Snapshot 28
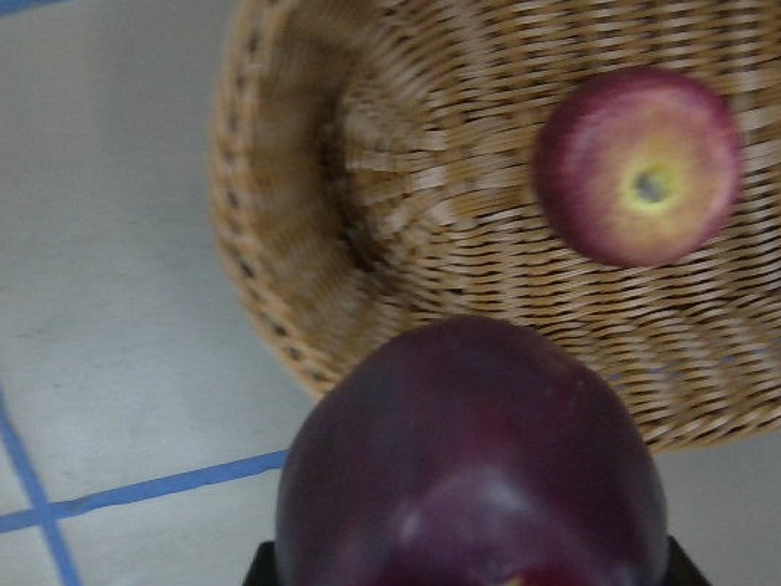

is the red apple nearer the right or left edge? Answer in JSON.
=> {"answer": "right"}
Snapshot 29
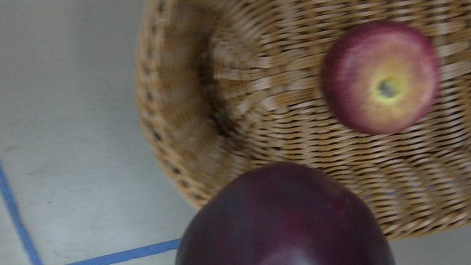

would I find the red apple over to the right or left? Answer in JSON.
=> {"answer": "right"}
